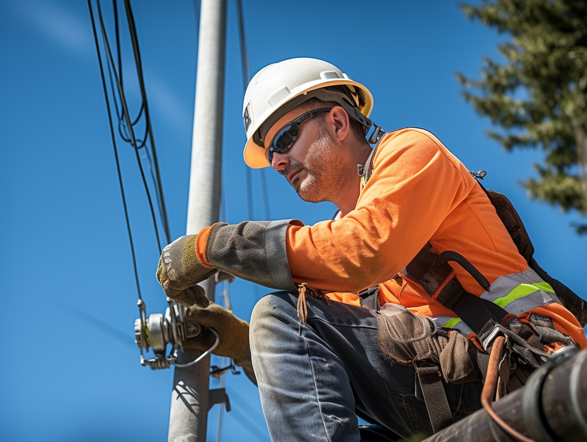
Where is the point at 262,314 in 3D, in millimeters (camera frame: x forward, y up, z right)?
(1769, -308, -103)

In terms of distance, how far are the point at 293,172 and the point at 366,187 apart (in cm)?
65

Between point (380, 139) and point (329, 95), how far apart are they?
674 millimetres

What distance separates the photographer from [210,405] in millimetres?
2658

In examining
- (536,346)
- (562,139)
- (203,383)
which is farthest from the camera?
(562,139)

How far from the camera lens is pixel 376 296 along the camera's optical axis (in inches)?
89.4

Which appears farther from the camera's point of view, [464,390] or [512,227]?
[512,227]

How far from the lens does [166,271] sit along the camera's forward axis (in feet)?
6.63

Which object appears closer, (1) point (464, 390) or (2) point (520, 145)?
(1) point (464, 390)

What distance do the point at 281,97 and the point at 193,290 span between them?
3.54ft

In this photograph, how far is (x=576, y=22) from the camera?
537 inches

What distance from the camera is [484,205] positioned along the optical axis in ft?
6.83

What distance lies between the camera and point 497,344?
164cm

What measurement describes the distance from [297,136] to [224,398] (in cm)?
136

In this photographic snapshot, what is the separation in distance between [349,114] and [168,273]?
1197 mm

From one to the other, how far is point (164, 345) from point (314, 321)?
105 cm

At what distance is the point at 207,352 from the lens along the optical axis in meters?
2.52

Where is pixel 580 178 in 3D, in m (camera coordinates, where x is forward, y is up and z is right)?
(13.60, 1.09, 7.31)

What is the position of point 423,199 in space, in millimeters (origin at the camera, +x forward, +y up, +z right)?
(1846, 75, 450)

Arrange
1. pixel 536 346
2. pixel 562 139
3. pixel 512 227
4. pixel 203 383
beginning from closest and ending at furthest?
1. pixel 536 346
2. pixel 512 227
3. pixel 203 383
4. pixel 562 139

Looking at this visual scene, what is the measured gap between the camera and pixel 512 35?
1515 centimetres

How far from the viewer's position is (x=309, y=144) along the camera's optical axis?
248cm

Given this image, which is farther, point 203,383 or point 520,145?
point 520,145
